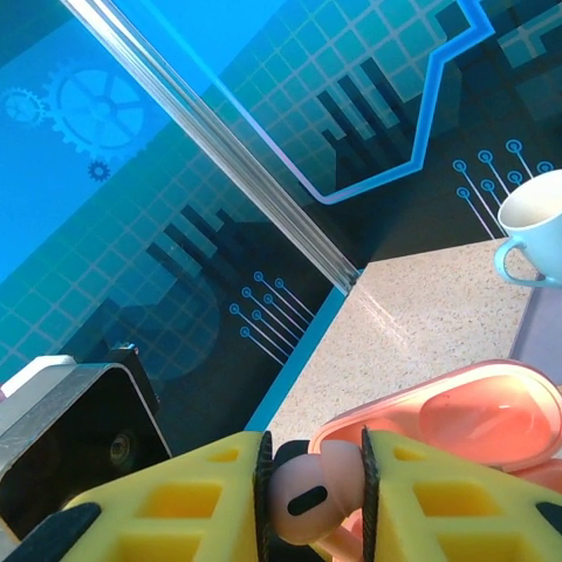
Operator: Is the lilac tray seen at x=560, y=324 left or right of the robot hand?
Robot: right
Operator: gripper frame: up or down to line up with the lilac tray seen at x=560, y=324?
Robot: down
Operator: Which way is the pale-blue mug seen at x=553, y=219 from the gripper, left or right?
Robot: right
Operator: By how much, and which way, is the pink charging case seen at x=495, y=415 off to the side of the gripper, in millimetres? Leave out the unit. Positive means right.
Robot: 37
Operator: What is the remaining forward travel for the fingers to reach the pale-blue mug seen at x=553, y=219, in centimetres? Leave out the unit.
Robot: 33.0
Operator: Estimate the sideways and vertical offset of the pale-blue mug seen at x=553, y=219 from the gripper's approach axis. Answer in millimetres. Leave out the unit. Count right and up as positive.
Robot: [219, -57]
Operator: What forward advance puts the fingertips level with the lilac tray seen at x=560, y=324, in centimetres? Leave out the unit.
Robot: 32.4
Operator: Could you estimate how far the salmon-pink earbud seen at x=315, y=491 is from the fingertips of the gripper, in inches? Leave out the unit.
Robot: 0.4
